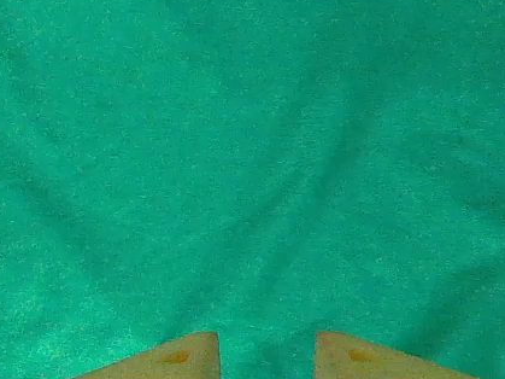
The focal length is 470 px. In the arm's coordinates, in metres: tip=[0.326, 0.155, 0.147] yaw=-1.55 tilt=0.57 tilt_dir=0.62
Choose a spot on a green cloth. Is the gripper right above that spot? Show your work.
Green cloth: pixel (262, 116)
Where the gripper would land: (363, 255)
Gap right in the picture ≈ -0.049 m
Gap up in the picture ≈ 0.067 m
Picture right, in the arm's axes = (cos(yaw), sin(yaw)) = (cos(-1.55), sin(-1.55)) = (0.021, -1.000)
Picture up, in the arm's axes = (-sin(yaw), cos(yaw)) = (1.000, 0.021)
Move = gap right * picture right + gap up * picture up = -0.049 * (0.021, -1.000) + 0.067 * (1.000, 0.021) = (0.066, 0.050) m
New position = tip + move = (0.326, 0.155) + (0.066, 0.050) = (0.392, 0.205) m
Distance to move = sqrt(0.066^2 + 0.050^2) = 0.083 m
Lined up (within 0.02 m)? 0.083 >= 0.02, so no
